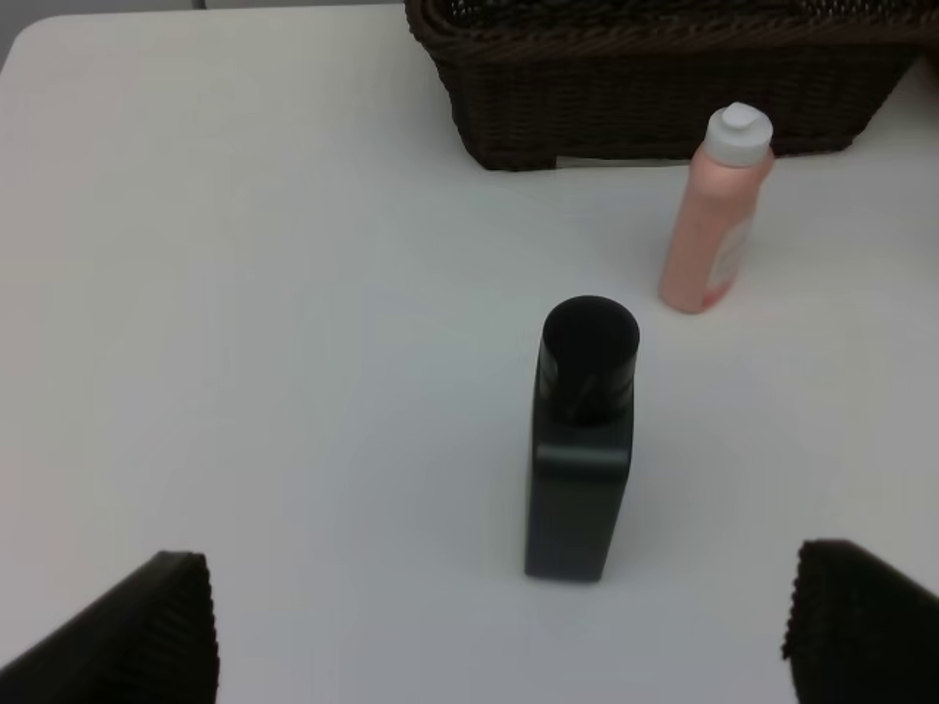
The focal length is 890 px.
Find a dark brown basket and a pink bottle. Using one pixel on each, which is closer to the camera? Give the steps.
Dark brown basket: pixel (549, 79), depth ≈ 47.0 cm
Pink bottle: pixel (731, 162), depth ≈ 38.2 cm
Compare the depths: 38.2 < 47.0
Closer to the camera: pink bottle
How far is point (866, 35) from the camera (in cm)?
44.3
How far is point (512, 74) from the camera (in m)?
0.466
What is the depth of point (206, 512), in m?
0.396
